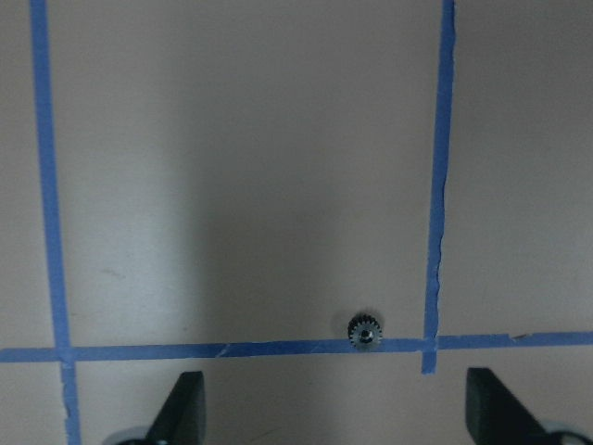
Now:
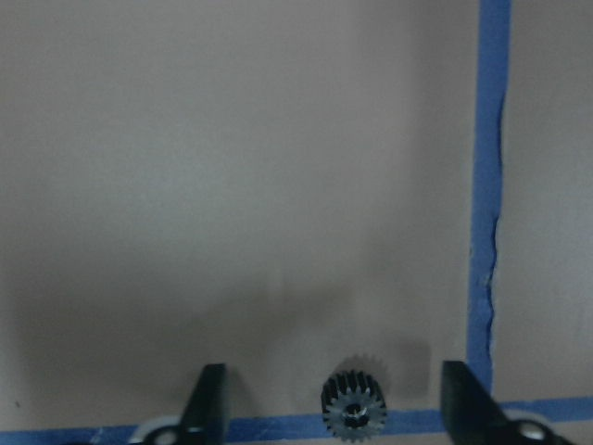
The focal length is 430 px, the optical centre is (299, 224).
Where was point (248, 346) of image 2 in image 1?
[310, 300]
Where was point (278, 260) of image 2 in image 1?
[328, 255]
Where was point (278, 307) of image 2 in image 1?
[327, 280]
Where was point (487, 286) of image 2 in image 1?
[436, 272]
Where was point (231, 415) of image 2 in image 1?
[299, 338]
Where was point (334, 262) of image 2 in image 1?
[357, 257]
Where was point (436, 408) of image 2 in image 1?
[409, 338]
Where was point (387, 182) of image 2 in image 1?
[386, 217]
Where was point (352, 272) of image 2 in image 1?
[366, 262]
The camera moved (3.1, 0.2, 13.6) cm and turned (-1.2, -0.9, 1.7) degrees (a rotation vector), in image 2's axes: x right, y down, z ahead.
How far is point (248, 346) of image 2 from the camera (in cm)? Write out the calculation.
Same point in image 1: (310, 300)
Lens distortion: small
With the camera's turn undone = (310, 300) rotated by (1.2, 0.9, -1.7) degrees = (319, 290)
Shift in x = 319 − 248 = 71 px
Pixels from centre = 319 − 299 = 20 px
Depth = (focal length × move right − pixels from centre × move ahead) ÷ shift = (430 × 3.1 − 20 × 13.6) ÷ 71 = (1333 − 272) ÷ 71 = 1061 ÷ 71 = 14.9 cm
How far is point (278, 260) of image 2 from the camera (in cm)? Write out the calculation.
Same point in image 1: (328, 255)
Lens distortion: small
With the camera's turn undone = (328, 255) rotated by (1.2, 0.9, -1.7) degrees = (336, 245)
Shift in x = 336 − 278 = 58 px
Pixels from centre = 336 − 299 = 37 px
Depth = (focal length × move right − pixels from centre × move ahead) ÷ shift = (430 × 3.1 − 37 × 13.6) ÷ 58 = (1333 − 503.2) ÷ 58 = 829.8 ÷ 58 = 14.3 cm
